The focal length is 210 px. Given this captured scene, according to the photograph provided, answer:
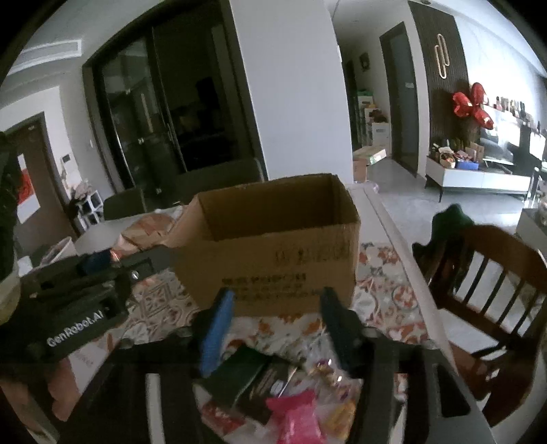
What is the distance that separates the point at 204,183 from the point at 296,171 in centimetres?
82.0

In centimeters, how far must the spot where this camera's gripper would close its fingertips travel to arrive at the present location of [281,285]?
12.3

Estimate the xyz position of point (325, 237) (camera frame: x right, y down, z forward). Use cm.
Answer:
(4.8, 0.2, 20.3)

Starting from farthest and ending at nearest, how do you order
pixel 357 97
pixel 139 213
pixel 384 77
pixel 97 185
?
1. pixel 357 97
2. pixel 384 77
3. pixel 97 185
4. pixel 139 213

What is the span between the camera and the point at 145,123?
4.443ft

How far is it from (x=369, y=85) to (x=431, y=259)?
4128 mm

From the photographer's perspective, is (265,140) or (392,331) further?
(265,140)

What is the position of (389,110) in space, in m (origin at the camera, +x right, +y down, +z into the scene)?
(1.770, -1.953, 2.519)

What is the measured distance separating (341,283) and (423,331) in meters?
0.149

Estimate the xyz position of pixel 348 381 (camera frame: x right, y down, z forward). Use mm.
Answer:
(83, 170, 191)

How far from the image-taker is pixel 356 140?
11.056 ft

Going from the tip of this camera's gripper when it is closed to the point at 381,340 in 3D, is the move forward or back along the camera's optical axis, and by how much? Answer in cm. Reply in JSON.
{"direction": "back", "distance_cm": 5.9}

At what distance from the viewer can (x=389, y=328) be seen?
0.241 metres

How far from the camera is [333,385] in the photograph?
0.617 feet

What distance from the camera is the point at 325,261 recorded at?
22.1 centimetres

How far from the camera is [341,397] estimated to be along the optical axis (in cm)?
17.6

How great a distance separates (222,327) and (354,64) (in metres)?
4.903

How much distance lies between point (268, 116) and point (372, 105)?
301.8 cm

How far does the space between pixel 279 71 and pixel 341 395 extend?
1.444 metres

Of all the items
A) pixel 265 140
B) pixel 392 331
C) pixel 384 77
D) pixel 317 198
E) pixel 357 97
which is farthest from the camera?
pixel 357 97

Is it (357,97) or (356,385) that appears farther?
(357,97)

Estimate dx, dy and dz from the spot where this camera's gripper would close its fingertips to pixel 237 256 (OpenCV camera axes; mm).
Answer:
(-43, -14, 95)

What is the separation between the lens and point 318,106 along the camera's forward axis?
111.9 centimetres

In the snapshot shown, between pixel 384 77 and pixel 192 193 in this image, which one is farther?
pixel 384 77

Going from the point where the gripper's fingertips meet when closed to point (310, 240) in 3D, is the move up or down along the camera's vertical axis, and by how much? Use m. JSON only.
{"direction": "up", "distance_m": 0.031}

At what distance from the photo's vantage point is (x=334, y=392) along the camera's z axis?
0.190 metres

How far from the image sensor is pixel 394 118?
99.66 inches
